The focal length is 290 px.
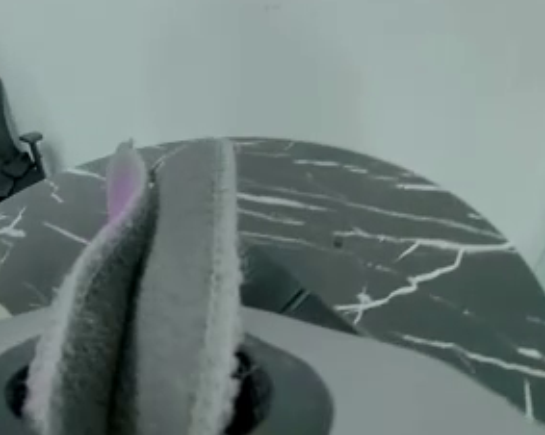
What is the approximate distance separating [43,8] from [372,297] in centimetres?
136.3

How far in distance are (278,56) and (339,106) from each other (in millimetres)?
195

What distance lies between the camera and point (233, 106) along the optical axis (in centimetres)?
78.4

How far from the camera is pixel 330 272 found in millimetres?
336

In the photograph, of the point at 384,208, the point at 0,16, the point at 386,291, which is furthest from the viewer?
the point at 0,16

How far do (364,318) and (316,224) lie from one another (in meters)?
0.15

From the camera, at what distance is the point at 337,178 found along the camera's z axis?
0.51m

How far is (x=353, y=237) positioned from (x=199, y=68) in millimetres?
640

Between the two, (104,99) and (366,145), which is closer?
(366,145)

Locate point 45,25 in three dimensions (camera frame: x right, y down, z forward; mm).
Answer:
(-852, -768, 747)

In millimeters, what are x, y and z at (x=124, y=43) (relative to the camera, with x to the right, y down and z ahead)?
(-440, -562, 740)

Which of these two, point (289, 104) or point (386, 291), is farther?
point (289, 104)

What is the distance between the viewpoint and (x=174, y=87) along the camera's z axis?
791 mm

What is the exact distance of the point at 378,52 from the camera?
0.64 metres

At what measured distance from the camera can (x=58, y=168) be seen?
3.741ft

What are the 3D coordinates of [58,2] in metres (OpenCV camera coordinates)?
(-0.730, -0.802, 0.683)

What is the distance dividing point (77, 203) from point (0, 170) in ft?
3.50

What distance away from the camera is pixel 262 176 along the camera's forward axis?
50.9 cm

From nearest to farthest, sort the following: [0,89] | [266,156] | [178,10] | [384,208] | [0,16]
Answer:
[384,208]
[266,156]
[178,10]
[0,16]
[0,89]

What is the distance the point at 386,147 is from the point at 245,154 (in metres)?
0.38

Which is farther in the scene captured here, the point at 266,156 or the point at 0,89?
the point at 0,89

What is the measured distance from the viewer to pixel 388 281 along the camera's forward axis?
1.069 feet

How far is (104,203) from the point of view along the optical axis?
41.8 centimetres
